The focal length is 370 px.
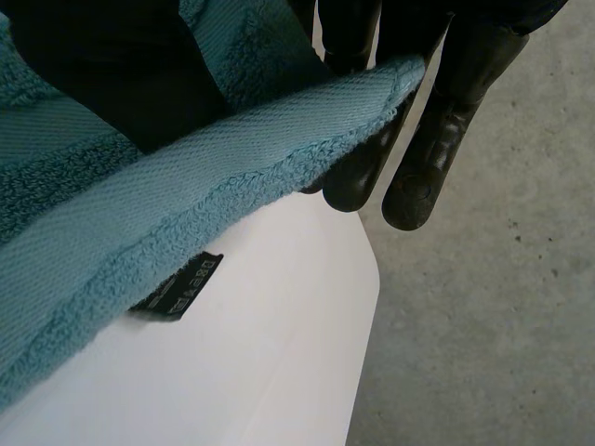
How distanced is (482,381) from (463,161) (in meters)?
0.394

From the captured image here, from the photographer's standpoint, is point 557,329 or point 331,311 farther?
point 557,329

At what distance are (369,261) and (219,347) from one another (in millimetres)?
392

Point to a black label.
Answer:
(178, 289)

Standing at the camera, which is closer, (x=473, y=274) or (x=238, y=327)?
(x=238, y=327)

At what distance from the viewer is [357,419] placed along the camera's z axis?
771mm

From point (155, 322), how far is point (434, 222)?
477 millimetres

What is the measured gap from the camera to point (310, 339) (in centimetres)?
32.3

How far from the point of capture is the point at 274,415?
0.247 metres

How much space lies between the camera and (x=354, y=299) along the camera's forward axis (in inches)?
18.03

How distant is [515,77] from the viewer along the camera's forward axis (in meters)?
0.459

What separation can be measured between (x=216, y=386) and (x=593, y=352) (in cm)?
61.8

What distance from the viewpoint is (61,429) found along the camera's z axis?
0.131 meters

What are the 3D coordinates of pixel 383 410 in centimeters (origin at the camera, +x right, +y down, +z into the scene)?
(18.0, 38.4, 73.3)

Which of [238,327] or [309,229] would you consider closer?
[238,327]

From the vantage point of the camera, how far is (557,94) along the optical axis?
451 millimetres

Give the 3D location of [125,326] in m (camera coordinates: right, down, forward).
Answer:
(-0.076, 0.048, 0.164)

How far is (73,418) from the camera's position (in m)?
0.136
